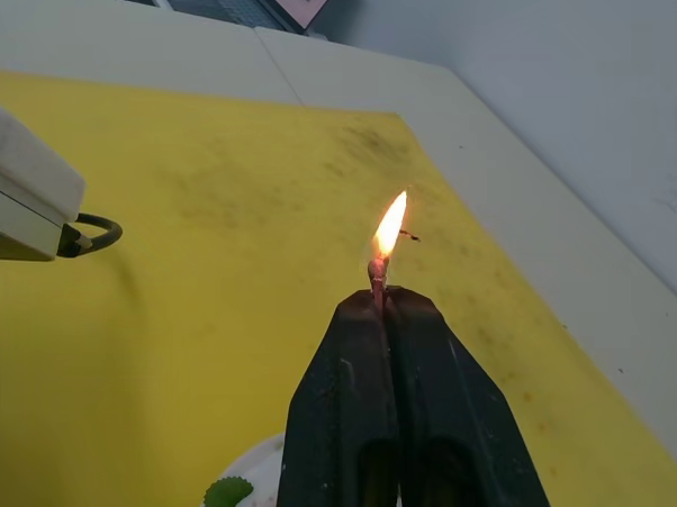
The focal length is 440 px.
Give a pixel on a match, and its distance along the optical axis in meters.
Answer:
(378, 282), 0.097 meters

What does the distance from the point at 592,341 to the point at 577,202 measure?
28.1cm

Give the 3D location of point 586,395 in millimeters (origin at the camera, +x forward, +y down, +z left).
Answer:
(320, 106, -185)

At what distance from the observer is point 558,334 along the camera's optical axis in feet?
1.173

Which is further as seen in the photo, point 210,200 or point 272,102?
point 272,102

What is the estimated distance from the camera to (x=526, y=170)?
620 mm

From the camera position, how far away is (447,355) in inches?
2.81

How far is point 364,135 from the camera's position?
0.463 metres

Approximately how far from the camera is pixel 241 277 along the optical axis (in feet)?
0.891

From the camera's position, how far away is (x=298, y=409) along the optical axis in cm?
6.4

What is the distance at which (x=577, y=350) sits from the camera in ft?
1.156

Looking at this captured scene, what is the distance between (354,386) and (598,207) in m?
0.665

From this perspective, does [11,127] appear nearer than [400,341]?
No

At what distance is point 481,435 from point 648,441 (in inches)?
13.62

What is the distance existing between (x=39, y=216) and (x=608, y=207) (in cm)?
66.8

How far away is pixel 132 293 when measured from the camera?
233 mm

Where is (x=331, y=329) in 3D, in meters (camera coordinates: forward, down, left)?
(0.077, 0.013, 0.001)
